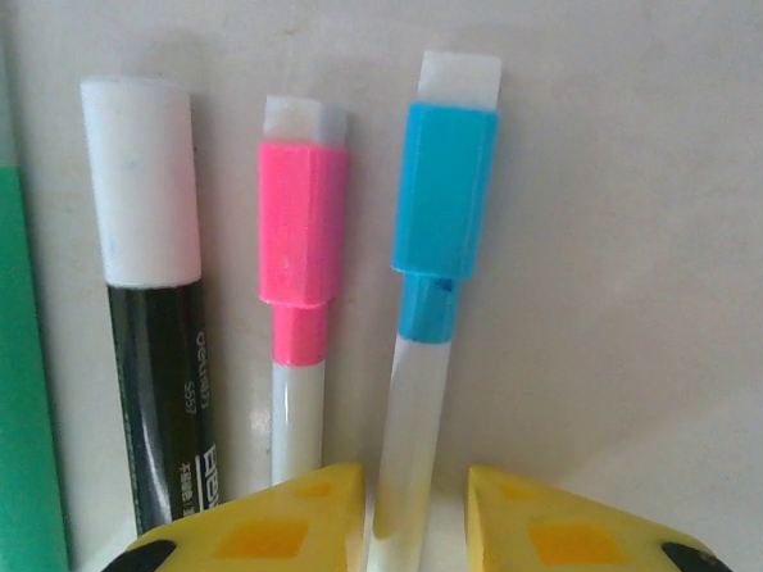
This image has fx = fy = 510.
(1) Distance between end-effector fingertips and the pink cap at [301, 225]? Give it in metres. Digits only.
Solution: 0.053
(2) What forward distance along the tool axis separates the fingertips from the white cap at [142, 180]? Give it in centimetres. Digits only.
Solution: 0.8
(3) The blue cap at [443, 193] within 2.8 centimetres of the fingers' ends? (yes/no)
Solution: no
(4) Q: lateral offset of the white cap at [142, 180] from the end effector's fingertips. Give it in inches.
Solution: 1.7 to the left
